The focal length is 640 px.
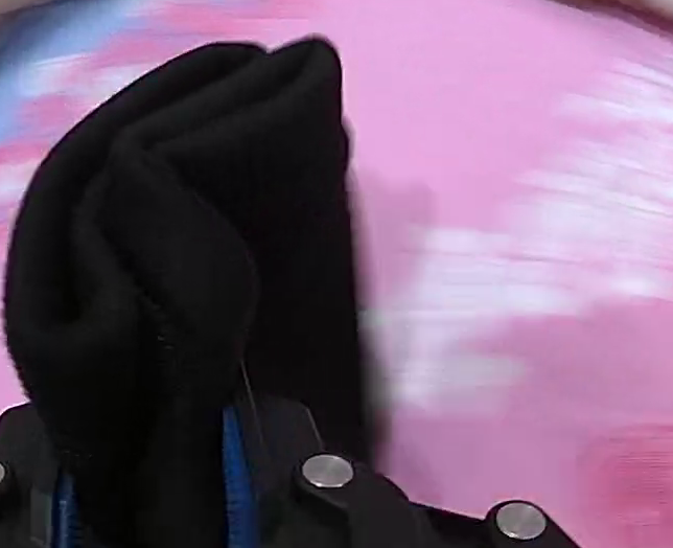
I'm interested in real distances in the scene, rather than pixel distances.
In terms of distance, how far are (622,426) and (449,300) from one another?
0.08m

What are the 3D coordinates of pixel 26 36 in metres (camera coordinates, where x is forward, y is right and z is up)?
(0.429, -0.230, 0.180)

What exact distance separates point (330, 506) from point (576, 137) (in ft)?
0.69

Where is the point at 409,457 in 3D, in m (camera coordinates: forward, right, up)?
(0.211, 0.026, -0.061)

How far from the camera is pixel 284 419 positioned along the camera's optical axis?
0.09 metres

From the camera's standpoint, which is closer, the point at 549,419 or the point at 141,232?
the point at 141,232

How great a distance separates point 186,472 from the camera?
0.317ft

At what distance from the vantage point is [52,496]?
73mm

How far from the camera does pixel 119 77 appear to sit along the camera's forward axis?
0.38 m

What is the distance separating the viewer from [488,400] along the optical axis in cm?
21.3

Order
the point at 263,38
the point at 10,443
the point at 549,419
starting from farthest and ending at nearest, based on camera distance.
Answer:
the point at 263,38, the point at 549,419, the point at 10,443

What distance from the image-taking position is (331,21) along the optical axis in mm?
334

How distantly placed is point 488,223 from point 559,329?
5.3cm

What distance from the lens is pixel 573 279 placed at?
221 millimetres

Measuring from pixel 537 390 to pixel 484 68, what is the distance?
148mm

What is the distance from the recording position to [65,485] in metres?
0.08

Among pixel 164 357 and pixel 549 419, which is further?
pixel 549 419

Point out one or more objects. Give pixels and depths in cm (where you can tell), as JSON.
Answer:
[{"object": "black pants", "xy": [180, 238]}, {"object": "bedsheet", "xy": [629, 238], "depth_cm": 21.8}]
